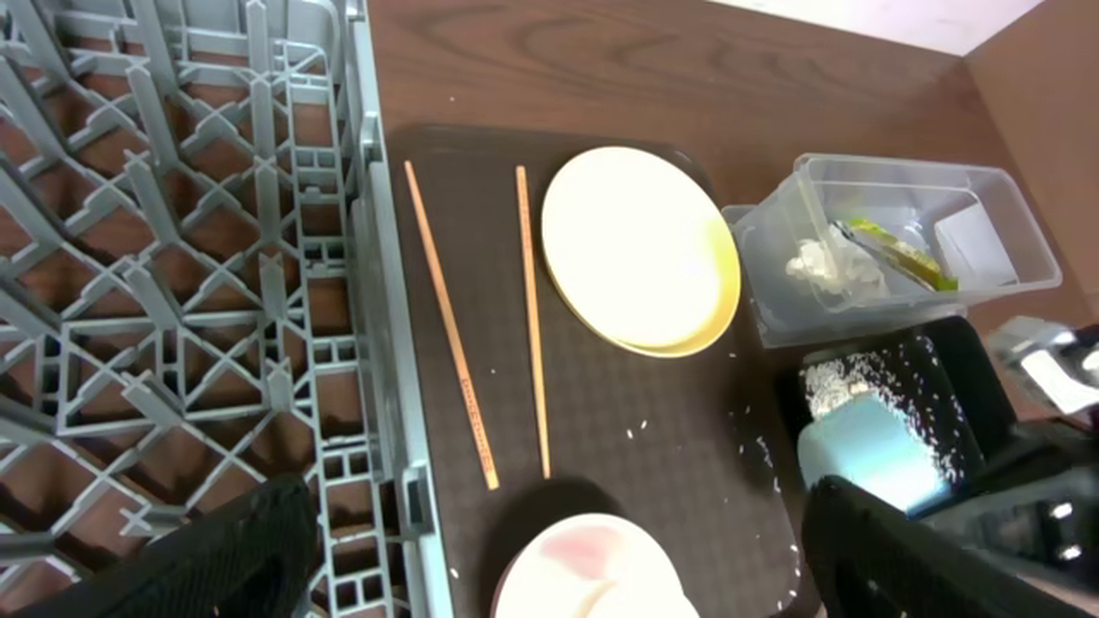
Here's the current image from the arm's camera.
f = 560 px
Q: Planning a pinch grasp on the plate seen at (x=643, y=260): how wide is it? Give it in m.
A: ~0.187 meters
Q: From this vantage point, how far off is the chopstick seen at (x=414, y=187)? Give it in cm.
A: ~40.3 centimeters
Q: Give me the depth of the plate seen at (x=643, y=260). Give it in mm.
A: ~466 millimeters
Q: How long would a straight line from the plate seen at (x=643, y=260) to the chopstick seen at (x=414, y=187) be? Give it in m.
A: ~0.192 meters
